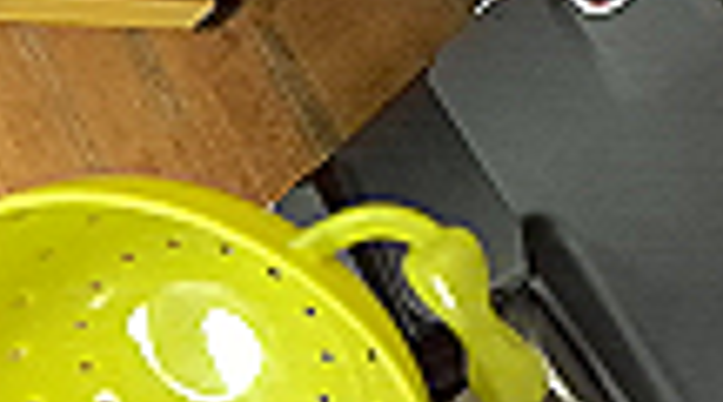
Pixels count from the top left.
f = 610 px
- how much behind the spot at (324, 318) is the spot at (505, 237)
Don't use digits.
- Eighteen inches.
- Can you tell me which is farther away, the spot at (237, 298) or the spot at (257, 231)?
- The spot at (237, 298).
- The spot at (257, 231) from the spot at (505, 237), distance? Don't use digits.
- Nineteen inches.
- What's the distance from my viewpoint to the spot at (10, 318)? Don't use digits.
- Six inches.
